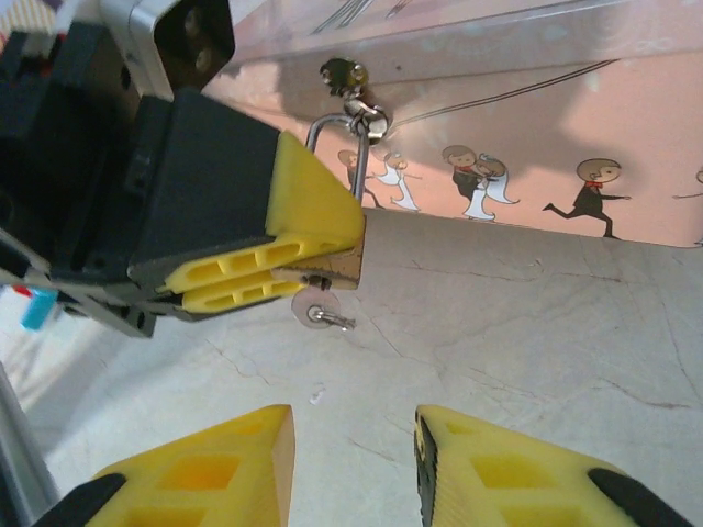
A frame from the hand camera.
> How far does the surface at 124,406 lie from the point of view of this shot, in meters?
roughly 0.320 m
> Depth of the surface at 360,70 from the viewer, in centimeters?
roughly 15.7 cm
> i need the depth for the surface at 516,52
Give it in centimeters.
roughly 12.3 cm
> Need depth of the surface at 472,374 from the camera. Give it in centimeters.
roughly 20.2 cm
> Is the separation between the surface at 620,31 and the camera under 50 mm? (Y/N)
N
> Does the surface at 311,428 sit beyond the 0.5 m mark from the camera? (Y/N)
N
